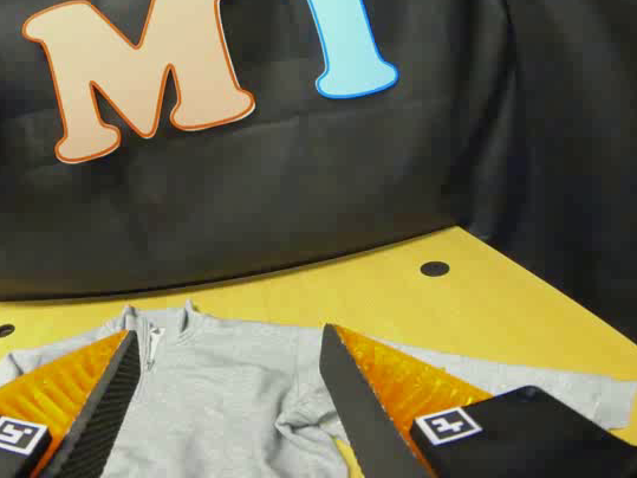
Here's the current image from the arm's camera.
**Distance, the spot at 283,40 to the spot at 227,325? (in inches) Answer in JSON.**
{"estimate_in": 21.9}

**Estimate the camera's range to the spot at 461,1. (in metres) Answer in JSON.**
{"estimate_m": 0.676}

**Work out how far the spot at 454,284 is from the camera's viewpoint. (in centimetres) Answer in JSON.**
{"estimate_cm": 64.2}

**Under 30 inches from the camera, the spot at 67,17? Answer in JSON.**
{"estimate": true}

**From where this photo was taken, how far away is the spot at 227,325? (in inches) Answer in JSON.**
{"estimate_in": 21.6}

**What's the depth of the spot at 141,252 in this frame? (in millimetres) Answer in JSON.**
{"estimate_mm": 646}

